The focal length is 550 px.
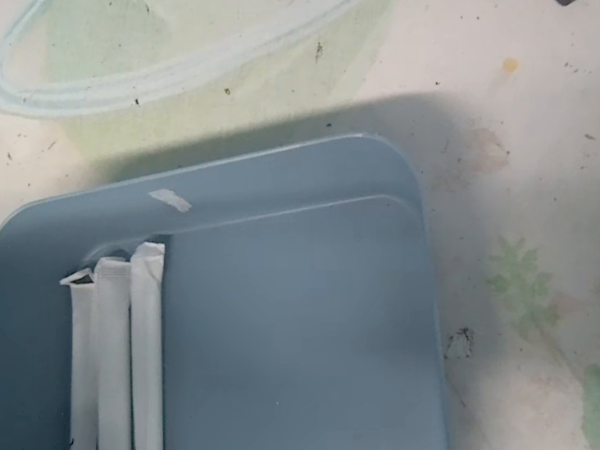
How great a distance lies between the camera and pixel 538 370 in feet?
0.63

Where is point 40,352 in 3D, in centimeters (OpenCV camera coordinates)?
(-11.2, 5.3, 25.7)

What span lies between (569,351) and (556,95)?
93 mm

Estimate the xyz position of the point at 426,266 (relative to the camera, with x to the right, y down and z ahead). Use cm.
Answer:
(5.1, 1.5, 21.2)

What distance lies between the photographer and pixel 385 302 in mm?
217

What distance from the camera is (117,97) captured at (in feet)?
0.97

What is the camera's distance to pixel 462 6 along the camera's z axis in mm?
233

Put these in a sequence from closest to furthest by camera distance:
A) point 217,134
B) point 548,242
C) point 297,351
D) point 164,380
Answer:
point 548,242
point 297,351
point 164,380
point 217,134

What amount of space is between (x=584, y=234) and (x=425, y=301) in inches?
2.50

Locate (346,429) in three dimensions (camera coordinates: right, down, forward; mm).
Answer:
(19, 74, 213)

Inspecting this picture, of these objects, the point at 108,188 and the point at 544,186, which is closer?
the point at 544,186

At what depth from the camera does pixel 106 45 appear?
1.008 ft

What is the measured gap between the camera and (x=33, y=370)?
0.25 metres

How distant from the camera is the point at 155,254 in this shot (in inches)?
10.14

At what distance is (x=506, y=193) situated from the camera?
0.21m

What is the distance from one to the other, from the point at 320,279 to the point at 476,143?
0.08 metres

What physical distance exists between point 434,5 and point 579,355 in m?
0.15

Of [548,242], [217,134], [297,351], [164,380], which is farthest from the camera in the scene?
[217,134]

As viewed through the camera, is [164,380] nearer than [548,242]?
No

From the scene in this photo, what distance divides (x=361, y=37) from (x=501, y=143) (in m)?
0.08

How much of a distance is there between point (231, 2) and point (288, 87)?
0.06m

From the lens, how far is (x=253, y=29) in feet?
0.90

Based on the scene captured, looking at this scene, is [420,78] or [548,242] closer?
[548,242]
